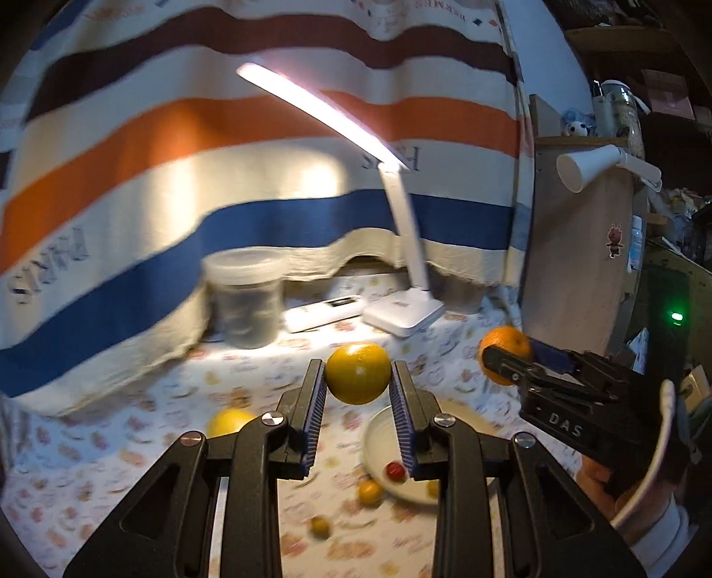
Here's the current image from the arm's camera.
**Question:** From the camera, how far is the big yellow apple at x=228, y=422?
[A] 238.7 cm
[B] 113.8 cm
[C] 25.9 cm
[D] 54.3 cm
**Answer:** [C]

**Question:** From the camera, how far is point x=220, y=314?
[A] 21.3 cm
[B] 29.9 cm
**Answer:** [B]

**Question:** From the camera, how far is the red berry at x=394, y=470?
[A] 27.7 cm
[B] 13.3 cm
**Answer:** [A]

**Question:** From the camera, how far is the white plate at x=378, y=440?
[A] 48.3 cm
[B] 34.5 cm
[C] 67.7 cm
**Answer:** [B]

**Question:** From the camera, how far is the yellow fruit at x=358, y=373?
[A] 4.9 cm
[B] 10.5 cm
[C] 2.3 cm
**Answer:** [B]

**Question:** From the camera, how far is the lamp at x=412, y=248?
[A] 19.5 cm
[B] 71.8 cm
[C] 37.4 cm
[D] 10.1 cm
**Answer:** [C]

